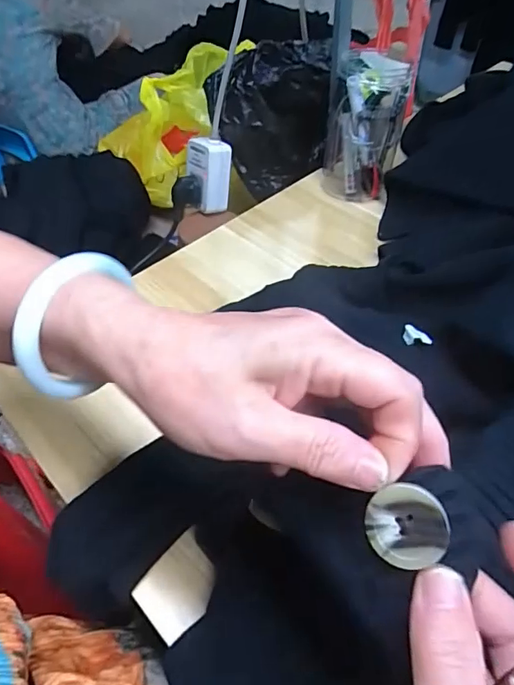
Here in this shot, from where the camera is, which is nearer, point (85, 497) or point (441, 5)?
point (85, 497)

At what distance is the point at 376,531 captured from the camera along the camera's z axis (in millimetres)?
175

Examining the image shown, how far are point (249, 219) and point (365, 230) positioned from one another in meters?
0.14

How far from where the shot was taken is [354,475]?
0.18 m

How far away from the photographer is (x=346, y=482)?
17.9 cm

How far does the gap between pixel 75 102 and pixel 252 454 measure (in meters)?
1.55

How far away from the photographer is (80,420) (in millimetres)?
400

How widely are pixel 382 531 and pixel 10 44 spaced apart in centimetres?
145.5

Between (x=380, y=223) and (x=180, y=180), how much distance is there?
259mm

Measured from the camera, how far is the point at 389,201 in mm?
571

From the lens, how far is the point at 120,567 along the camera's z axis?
0.33 metres

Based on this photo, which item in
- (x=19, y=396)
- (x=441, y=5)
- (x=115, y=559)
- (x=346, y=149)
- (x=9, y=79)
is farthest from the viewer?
(x=441, y=5)

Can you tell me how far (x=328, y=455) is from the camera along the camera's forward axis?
0.567 feet

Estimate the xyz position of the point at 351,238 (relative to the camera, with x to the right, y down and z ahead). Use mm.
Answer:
(109, -122, 574)

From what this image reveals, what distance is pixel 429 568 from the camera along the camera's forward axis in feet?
0.56

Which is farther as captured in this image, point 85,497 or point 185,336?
point 85,497

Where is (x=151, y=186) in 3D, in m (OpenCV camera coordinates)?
(-0.175, -0.259, 0.796)

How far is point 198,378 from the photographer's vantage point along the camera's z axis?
16.6cm

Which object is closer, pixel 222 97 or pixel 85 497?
pixel 85 497

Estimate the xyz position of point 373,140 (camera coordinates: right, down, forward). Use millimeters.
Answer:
(132, -230, 556)

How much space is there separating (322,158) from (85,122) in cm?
107.4

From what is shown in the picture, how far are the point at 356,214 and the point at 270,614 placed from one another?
1.455 feet

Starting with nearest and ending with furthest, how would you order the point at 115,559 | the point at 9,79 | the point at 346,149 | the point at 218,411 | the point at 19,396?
the point at 218,411 < the point at 115,559 < the point at 19,396 < the point at 346,149 < the point at 9,79
